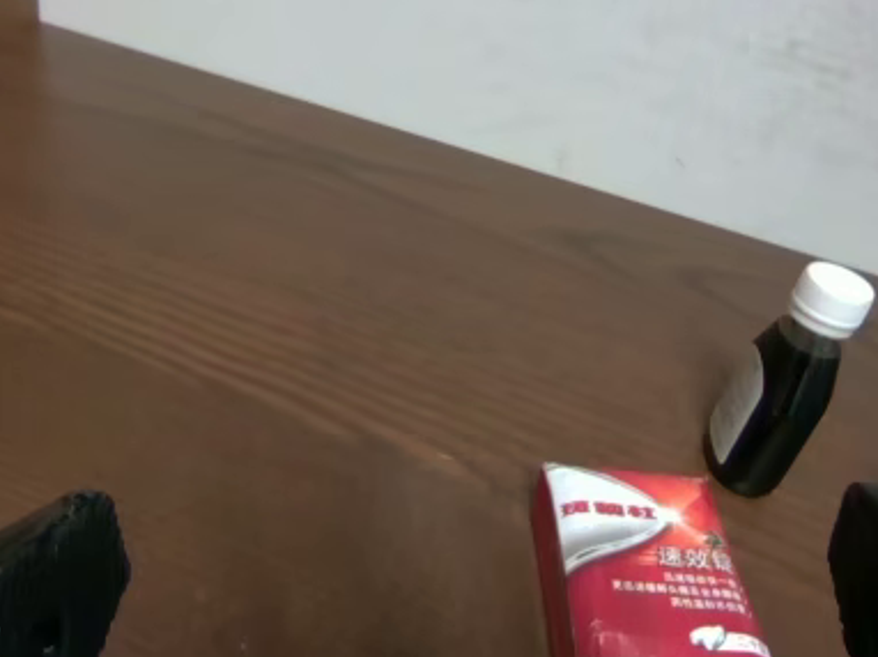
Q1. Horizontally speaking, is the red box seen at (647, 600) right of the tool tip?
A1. Yes.

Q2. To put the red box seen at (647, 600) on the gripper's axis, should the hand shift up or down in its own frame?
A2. Down.

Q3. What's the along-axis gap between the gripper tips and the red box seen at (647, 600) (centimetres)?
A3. Approx. 10.3 cm.

